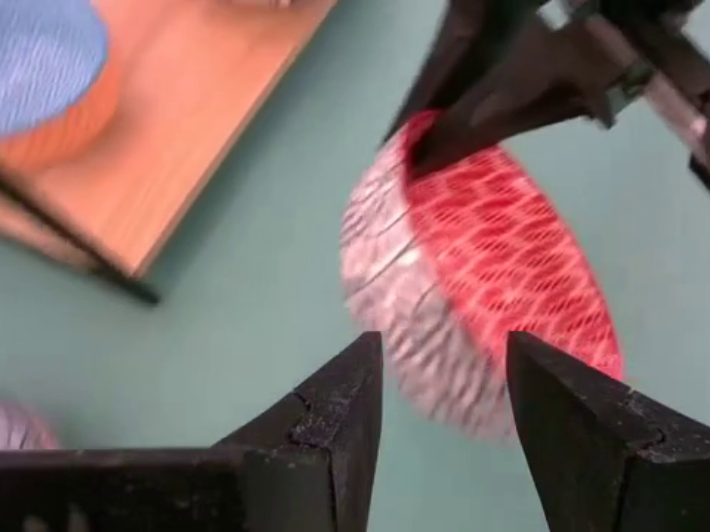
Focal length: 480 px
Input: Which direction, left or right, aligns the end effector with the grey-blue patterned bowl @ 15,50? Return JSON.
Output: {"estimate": "left"}
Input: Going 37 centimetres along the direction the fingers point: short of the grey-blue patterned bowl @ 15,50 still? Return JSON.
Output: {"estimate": false}
